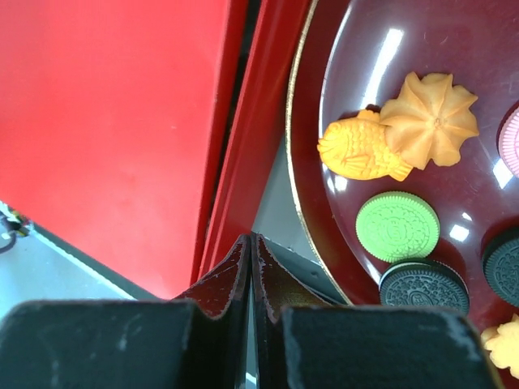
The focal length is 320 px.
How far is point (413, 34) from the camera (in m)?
0.148
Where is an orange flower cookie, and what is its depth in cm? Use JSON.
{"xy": [499, 339], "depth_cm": 17.1}
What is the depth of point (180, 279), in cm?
18.2
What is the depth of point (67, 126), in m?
0.174
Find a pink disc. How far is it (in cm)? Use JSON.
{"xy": [508, 137], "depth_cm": 14.1}
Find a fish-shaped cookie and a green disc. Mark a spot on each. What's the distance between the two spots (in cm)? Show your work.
Fish-shaped cookie: pixel (353, 150), depth ≈ 16.3 cm
Green disc: pixel (397, 227), depth ≈ 17.8 cm
Gap across the image ≈ 5.1 cm
Depth gap = 17.8 − 16.3 = 1.5 cm
Distance = √(gap across the image² + depth gap²) = √(5.1² + 1.5²) = 5.3 cm
